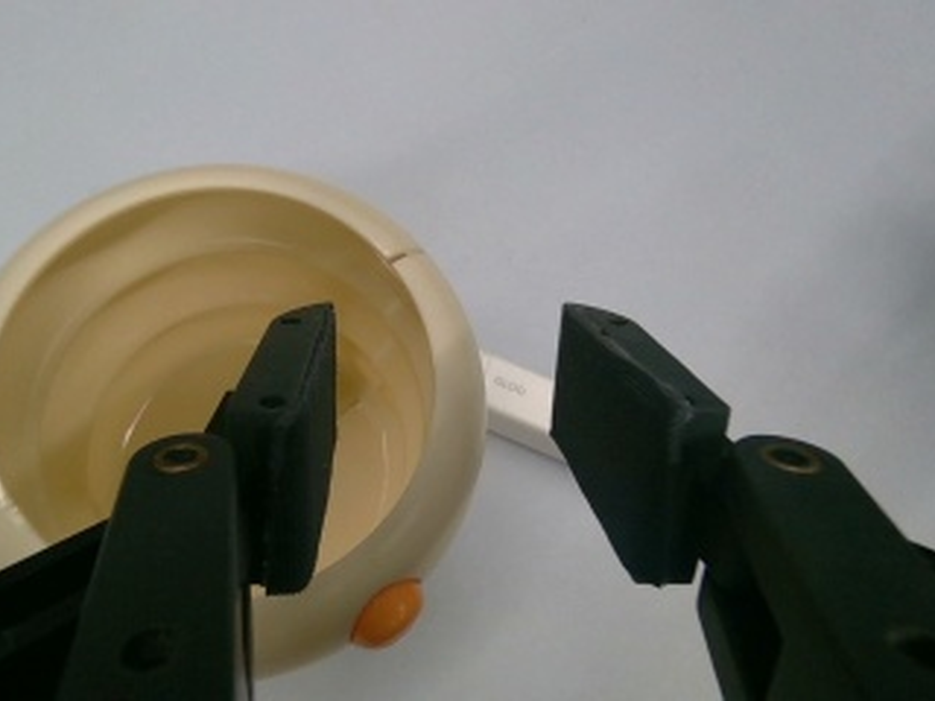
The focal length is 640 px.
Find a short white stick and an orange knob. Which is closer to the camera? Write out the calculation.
Short white stick: at (515, 410), depth ≈ 20.1 cm
Orange knob: at (390, 611), depth ≈ 10.8 cm
Compare the depths: 10.8 < 20.1
Answer: orange knob
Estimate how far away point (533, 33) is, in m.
0.29
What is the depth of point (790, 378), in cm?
24.4
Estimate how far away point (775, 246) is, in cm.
26.6
